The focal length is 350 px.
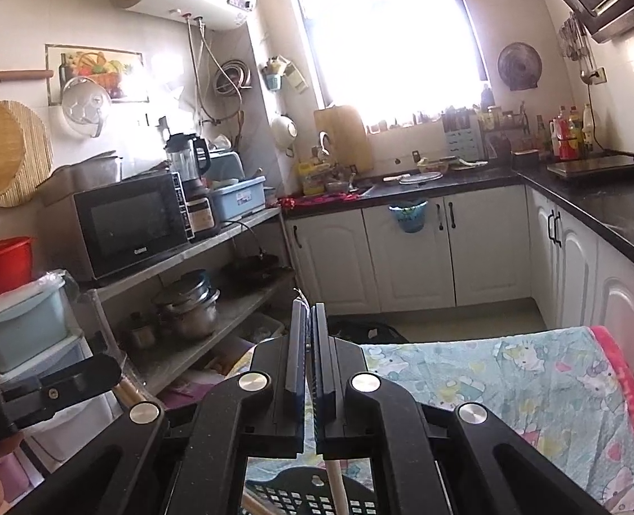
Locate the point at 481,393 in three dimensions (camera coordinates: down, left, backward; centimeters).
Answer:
(22.4, -26.6, -48.6)

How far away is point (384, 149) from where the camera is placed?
2089mm

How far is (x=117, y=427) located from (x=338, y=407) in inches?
2.01

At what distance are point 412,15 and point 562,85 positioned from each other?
41.62 inches

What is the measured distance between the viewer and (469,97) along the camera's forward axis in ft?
5.968

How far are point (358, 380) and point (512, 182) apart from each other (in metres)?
1.615

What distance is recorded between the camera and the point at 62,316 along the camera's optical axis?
0.748 metres

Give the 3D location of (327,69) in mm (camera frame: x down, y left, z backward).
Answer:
(-1279, -80, -2111)

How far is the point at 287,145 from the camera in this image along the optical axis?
211.3 centimetres

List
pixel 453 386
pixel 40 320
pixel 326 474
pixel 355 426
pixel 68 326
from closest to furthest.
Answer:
pixel 355 426 < pixel 326 474 < pixel 453 386 < pixel 40 320 < pixel 68 326

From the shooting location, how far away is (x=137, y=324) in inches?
47.00

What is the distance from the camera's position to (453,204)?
4.961 feet

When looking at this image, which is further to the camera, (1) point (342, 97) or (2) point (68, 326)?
(1) point (342, 97)

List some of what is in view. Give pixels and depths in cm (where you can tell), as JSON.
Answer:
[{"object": "chopstick", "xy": [342, 506]}, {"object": "basket", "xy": [310, 501], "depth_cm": 28.3}]

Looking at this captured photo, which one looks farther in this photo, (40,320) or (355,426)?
(40,320)

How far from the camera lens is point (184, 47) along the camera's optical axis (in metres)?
1.644

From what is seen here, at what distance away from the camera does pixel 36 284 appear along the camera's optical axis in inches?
25.91

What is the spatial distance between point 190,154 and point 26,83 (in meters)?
0.780
